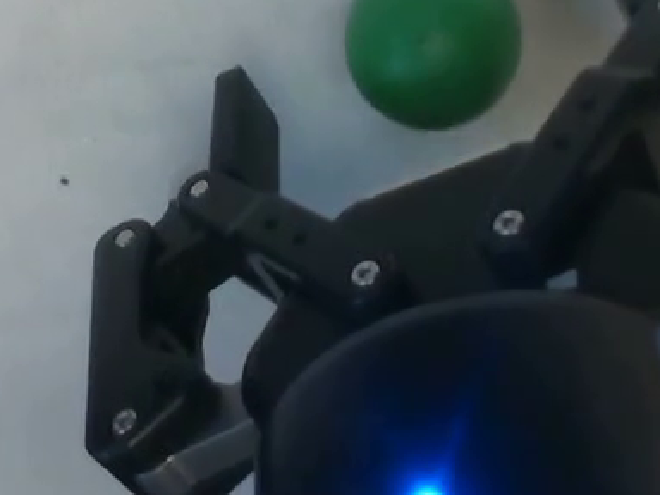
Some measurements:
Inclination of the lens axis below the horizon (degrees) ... 49 deg
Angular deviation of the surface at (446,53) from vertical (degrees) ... 70 deg
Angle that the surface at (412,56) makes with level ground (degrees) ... 22 deg
